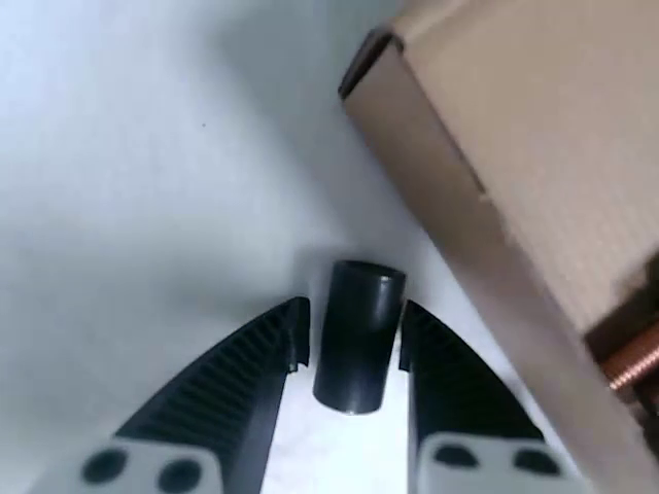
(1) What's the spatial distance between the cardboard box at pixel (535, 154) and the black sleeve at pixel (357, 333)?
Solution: About 6.5 cm.
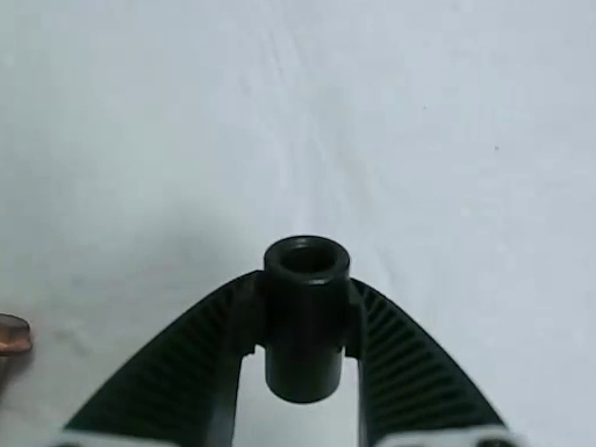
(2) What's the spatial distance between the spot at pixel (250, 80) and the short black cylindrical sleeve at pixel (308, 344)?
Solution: About 11.1 cm.
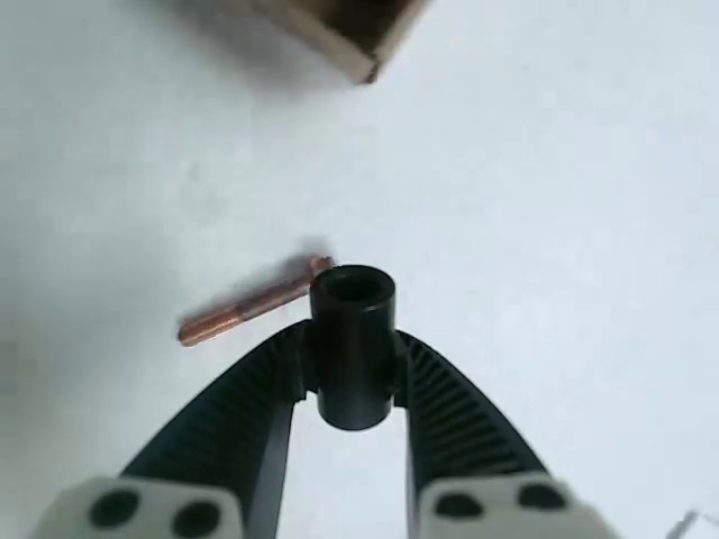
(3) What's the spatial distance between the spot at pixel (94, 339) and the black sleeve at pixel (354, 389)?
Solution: About 14.6 cm.
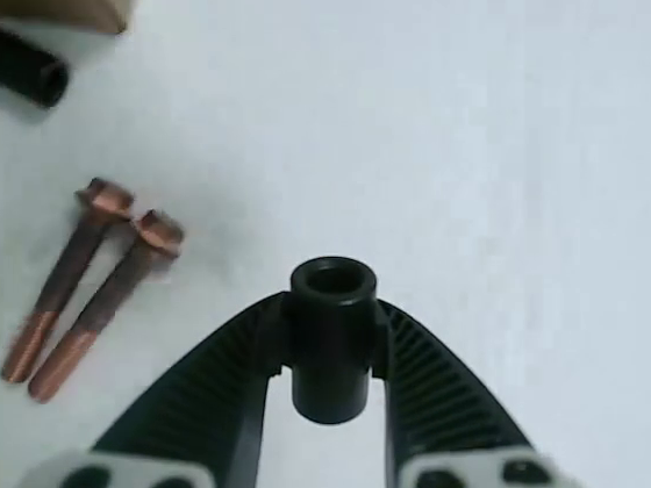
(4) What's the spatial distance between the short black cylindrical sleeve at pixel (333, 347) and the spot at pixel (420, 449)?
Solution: About 4.3 cm.
